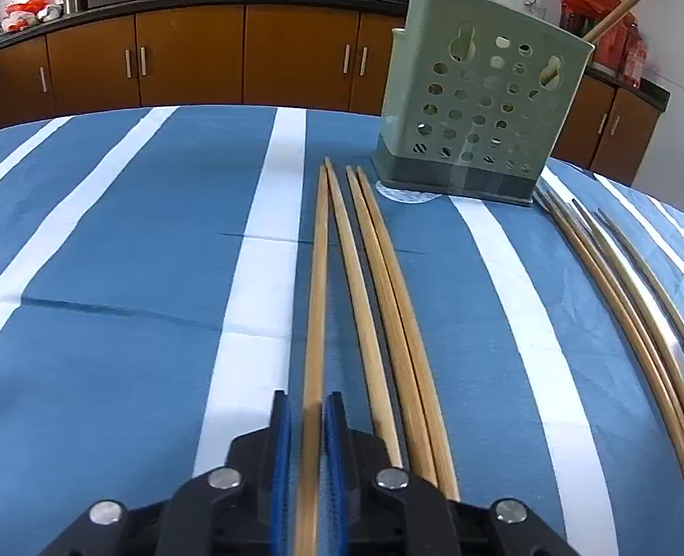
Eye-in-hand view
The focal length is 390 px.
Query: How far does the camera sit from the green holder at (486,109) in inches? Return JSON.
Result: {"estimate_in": 8.9}
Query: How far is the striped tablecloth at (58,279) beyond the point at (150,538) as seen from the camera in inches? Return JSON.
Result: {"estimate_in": 3.8}
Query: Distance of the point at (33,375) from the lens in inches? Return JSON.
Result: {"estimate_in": 4.4}
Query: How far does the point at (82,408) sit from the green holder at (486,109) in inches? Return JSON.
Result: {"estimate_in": 10.7}
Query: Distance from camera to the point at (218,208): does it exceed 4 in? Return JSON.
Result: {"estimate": true}
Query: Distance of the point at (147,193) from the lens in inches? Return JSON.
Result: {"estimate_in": 8.6}
